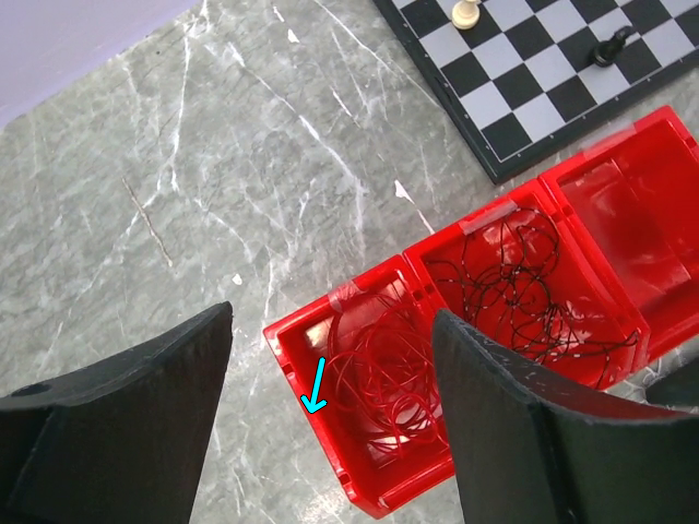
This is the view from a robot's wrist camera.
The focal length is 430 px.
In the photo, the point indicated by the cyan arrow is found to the left of the gripper.
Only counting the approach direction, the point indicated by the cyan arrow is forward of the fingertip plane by 3.5 cm.
